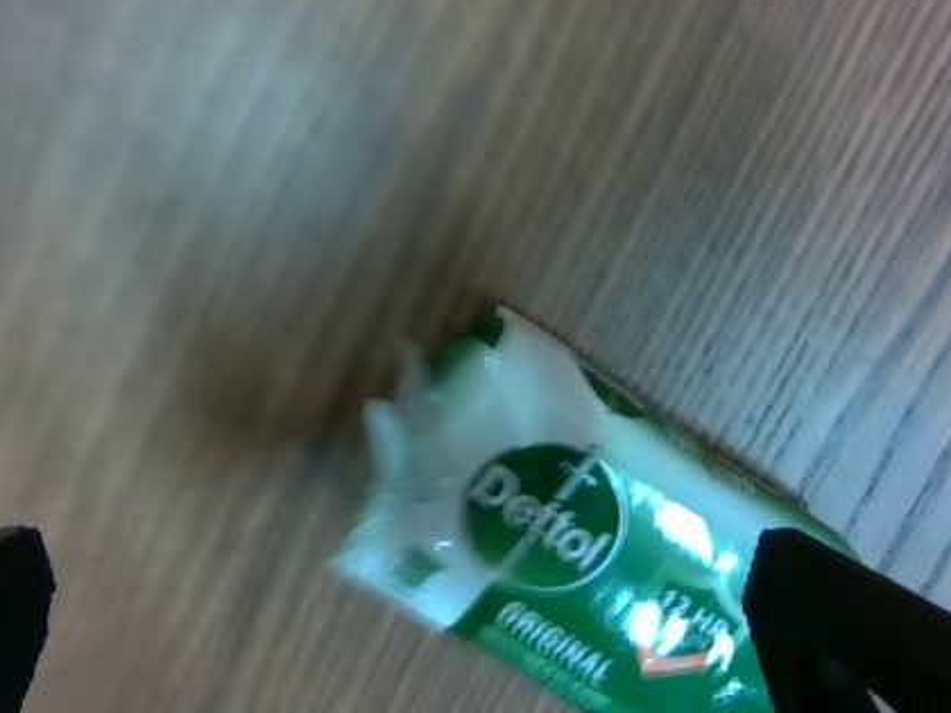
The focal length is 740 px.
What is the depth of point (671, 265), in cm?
15.0
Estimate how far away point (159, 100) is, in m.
0.149
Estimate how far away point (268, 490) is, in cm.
16.4
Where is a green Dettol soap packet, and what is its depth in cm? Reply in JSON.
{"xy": [558, 530], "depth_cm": 12.9}
